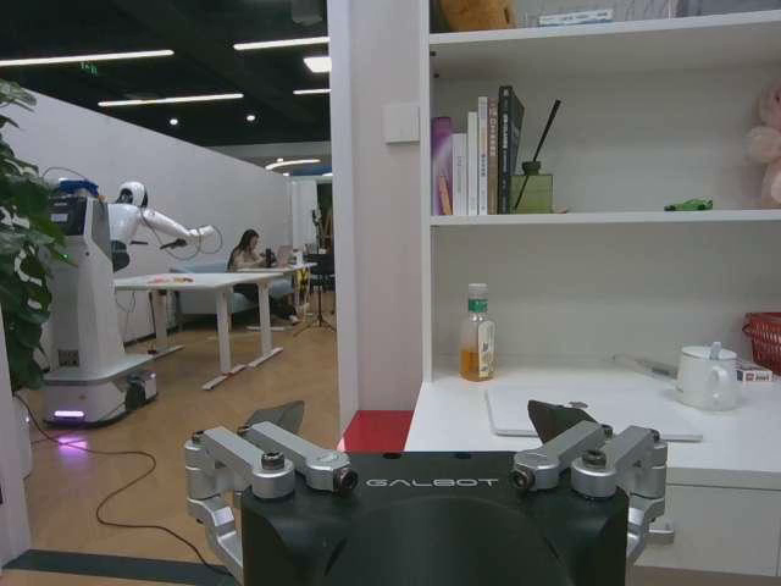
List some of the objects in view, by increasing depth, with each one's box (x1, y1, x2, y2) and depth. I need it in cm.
white table: [405, 360, 781, 576]; 63.0 cm
white mug: [677, 342, 738, 410]; 81.9 cm
green toy car: [664, 199, 713, 211]; 92.6 cm
book: [538, 9, 614, 27]; 94.4 cm
book: [498, 85, 525, 214]; 97.1 cm
book: [477, 96, 488, 215]; 97.1 cm
small cardboard box: [737, 359, 772, 385]; 97.7 cm
book: [467, 111, 478, 216]; 97.8 cm
book: [453, 133, 467, 216]; 99.1 cm
book: [431, 117, 453, 215]; 99.4 cm
green potted plant: [0, 79, 67, 393]; 201.7 cm
white robot: [44, 179, 215, 425]; 267.9 cm
white table: [115, 272, 282, 389]; 346.8 cm

